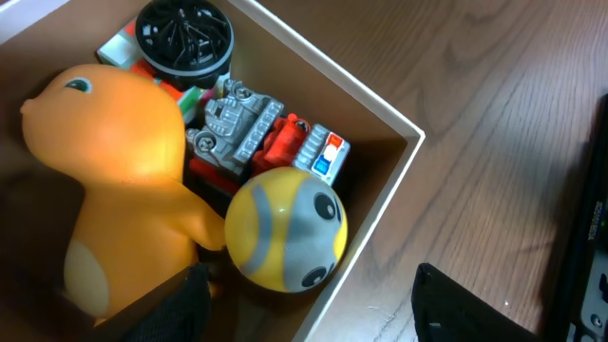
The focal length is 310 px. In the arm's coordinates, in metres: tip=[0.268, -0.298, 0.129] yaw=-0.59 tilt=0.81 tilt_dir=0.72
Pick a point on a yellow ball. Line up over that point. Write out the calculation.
Yellow ball: pixel (286, 217)
Where the gripper would land: (280, 278)
Gap right in the image ≈ 0.001 m
Gap up in the image ≈ 0.024 m
Image right, in the arm's axes = (cos(yaw), sin(yaw)) = (cos(-0.59), sin(-0.59)) = (0.831, -0.556)
Image up, in the arm's axes = (-sin(yaw), cos(yaw)) = (0.556, 0.831)
Move = gap right × image right + gap up × image up = 0.001 × (0.831, -0.556) + 0.024 × (0.556, 0.831) = (0.014, 0.019) m
New position = tip + move = (0.268, -0.298) + (0.014, 0.019) = (0.282, -0.279) m
Distance to move = √(0.014² + 0.019²) = 0.024 m
Already lined up (within 0.02 m)? 0.024 ≥ 0.02, so no
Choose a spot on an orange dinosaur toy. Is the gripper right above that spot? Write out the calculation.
Orange dinosaur toy: pixel (104, 123)
Where the gripper would land: (280, 278)
Gap right in the image ≈ -0.082 m
Gap up in the image ≈ 0.067 m
Image right, in the arm's axes = (cos(yaw), sin(yaw)) = (cos(-0.59), sin(-0.59)) = (0.831, -0.556)
Image up, in the arm's axes = (-sin(yaw), cos(yaw)) = (0.556, 0.831)
Move = gap right × image right + gap up × image up = -0.082 × (0.831, -0.556) + 0.067 × (0.556, 0.831) = (-0.031, 0.101) m
New position = tip + move = (0.268, -0.298) + (-0.031, 0.101) = (0.237, -0.197) m
Distance to move = √((-0.031)² + 0.101²) = 0.106 m
Lined up (within 0.02 m)? 0.106 ≥ 0.02, so no
